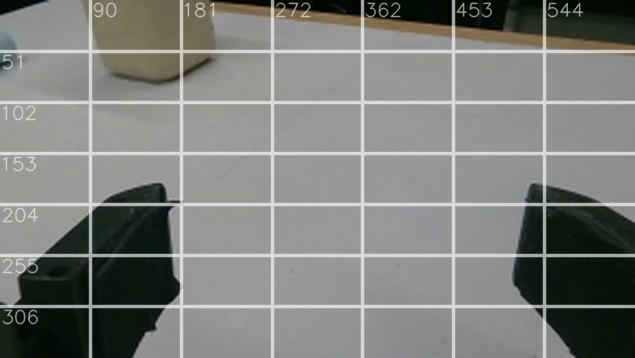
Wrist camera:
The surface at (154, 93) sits 369 mm from the camera.
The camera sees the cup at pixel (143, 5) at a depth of 345 mm.
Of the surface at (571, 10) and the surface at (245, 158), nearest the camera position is the surface at (245, 158).
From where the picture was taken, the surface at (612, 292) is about 75 mm away.
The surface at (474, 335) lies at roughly 172 mm from the camera.
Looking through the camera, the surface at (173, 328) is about 179 mm away.
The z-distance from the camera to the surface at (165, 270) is 97 mm.
